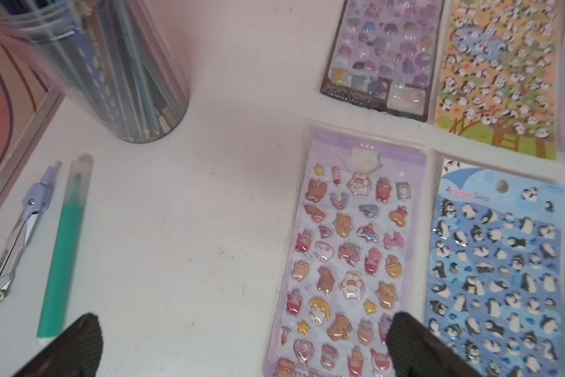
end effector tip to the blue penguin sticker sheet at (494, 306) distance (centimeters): 23.2
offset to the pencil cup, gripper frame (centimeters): left by 8.0, up by 7.2 and forward by 10.9
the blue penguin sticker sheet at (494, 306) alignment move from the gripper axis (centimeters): right by 18.9 and down by 10.1
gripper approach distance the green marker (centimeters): 9.7
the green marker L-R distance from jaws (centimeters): left by 14.8
